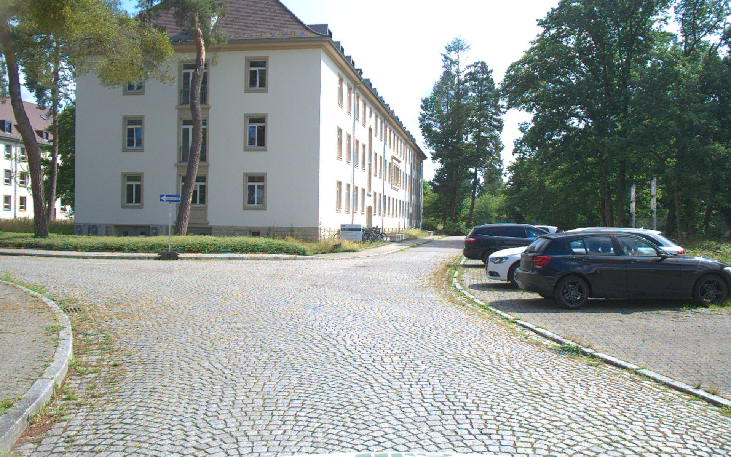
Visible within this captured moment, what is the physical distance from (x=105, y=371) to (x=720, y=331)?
28.4 feet

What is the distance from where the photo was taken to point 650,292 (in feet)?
39.3

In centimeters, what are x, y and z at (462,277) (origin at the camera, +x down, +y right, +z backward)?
(148, 269, -1827)

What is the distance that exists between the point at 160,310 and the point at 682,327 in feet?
28.5

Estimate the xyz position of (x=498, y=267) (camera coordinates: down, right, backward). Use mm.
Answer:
(1034, 3204, -15562)

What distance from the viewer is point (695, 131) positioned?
4717 centimetres

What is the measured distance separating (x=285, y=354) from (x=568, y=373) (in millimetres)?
3123

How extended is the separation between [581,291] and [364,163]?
41.3 meters

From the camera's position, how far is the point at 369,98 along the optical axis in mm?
53278

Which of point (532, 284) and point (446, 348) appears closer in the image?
point (446, 348)

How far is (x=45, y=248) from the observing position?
86.8 feet

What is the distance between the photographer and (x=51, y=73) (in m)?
9.64

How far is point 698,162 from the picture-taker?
49948 millimetres

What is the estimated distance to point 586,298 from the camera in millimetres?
11896

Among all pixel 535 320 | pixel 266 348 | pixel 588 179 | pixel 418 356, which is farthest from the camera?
pixel 588 179

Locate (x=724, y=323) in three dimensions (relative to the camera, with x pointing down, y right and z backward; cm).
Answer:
(154, 581, -1012)

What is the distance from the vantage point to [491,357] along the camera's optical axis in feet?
23.4

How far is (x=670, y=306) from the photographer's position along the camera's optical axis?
1171 centimetres

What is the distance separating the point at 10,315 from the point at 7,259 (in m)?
15.5

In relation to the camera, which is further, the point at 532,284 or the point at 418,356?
the point at 532,284

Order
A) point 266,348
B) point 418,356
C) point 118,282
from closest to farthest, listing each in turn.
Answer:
point 418,356 → point 266,348 → point 118,282

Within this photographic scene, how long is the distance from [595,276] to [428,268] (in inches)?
365

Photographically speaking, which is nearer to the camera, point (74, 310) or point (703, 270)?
point (74, 310)
